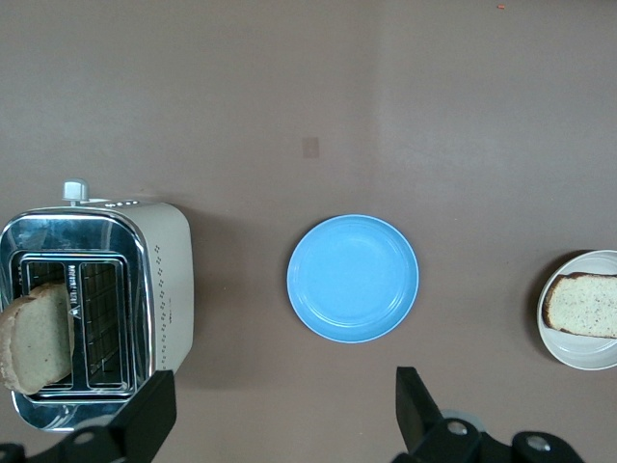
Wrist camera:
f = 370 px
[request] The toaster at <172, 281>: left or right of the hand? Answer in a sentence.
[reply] To line up with the toaster at <172, 281>, the gripper must shift left.
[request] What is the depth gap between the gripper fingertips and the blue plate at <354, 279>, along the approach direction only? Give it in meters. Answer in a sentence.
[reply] To be level with the blue plate at <354, 279>, the gripper must still advance 0.411 m.
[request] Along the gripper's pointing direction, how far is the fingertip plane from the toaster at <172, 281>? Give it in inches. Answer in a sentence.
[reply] Along the gripper's pointing direction, the toaster at <172, 281> lies ahead of the fingertips by 11.6 in.
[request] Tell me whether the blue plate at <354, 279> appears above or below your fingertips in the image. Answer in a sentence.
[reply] In the image, the blue plate at <354, 279> is above the fingertips.
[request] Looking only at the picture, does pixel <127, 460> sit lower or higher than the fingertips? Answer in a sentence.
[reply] In the picture, pixel <127, 460> appears lower than the fingertips.
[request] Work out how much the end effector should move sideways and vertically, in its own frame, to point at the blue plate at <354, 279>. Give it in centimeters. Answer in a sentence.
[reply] To center the blue plate at <354, 279> on the tool axis, the gripper moves 7.5 cm to the right and 4.1 cm down.
